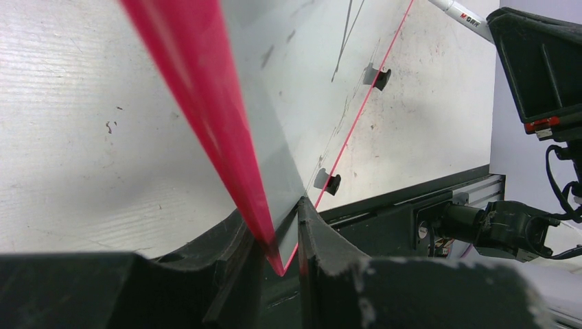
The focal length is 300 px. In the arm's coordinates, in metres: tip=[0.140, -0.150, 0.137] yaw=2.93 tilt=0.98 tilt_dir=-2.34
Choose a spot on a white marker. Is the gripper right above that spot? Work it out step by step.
White marker: at (475, 23)
Going straight down, the gripper lands at: (187, 174)
Gap right in the picture ≈ 0.166 m
Gap up in the picture ≈ 0.118 m
Picture right, in the arm's axes = (cos(yaw), sin(yaw)) = (cos(2.93), sin(2.93)) = (-0.978, 0.210)
Picture up, in the arm's axes = (-sin(yaw), cos(yaw)) = (-0.210, -0.978)
Move = gap right * picture right + gap up * picture up = 0.166 * (-0.978, 0.210) + 0.118 * (-0.210, -0.978) = (-0.187, -0.081) m
Target = tip + move = (0.140, -0.150) + (-0.187, -0.081) = (-0.047, -0.231) m
Length of the move = sqrt((-0.187)^2 + (-0.081)^2) = 0.204 m
Lined up (within 0.02 m)? 0.204 >= 0.02, so no
